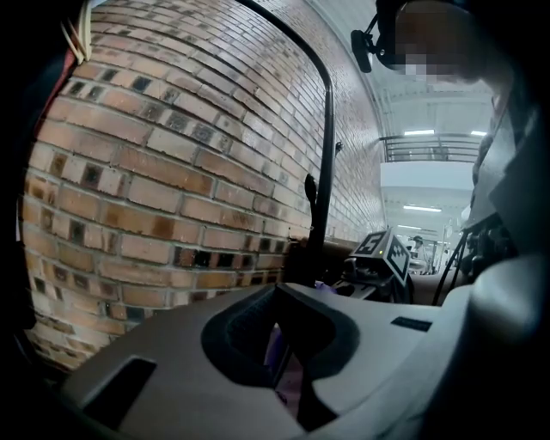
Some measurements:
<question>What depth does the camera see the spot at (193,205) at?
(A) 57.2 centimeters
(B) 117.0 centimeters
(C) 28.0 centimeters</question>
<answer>(C) 28.0 centimeters</answer>
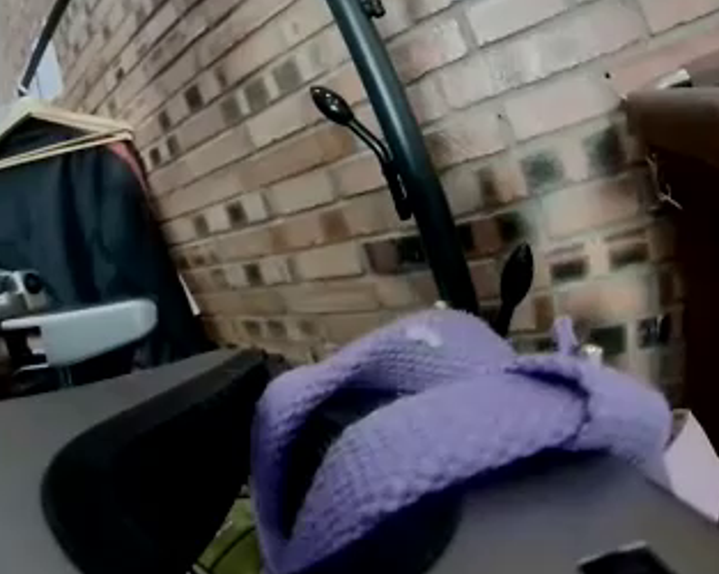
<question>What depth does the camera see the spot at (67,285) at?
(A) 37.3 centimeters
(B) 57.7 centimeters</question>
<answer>(B) 57.7 centimeters</answer>
